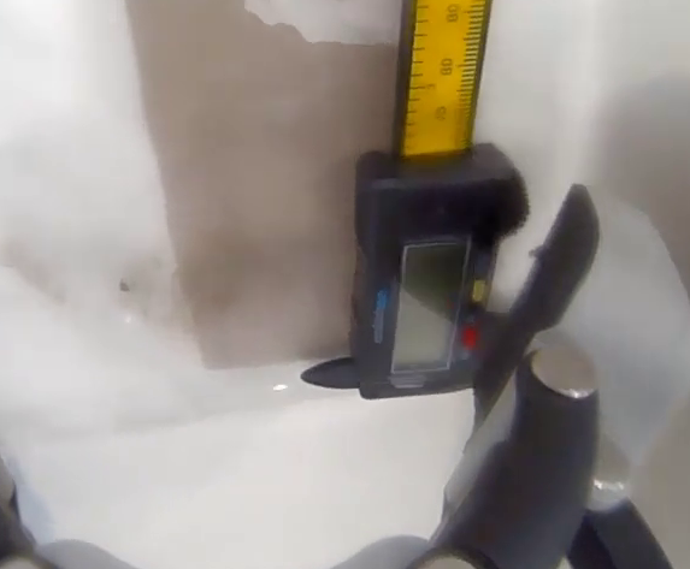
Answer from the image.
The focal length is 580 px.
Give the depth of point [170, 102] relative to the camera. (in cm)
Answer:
Close to 11 centimeters.
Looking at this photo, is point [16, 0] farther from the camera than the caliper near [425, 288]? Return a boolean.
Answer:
False
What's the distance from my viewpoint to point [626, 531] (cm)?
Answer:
Roughly 8 centimeters from the viewpoint.
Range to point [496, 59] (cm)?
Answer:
Depth: 12 centimeters.
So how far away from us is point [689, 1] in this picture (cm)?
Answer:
It's roughly 12 centimeters from the lens.
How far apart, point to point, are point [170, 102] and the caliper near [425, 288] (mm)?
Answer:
Somewhere around 69 millimeters.
